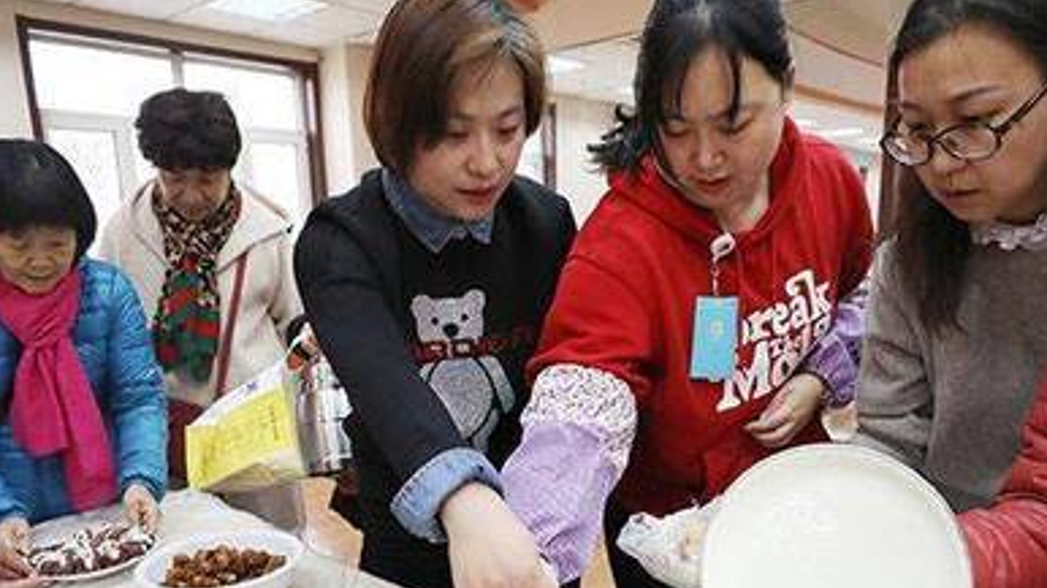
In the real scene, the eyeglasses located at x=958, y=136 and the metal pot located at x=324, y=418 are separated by 1.1 m, point to point.
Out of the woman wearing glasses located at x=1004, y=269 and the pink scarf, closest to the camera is the woman wearing glasses.
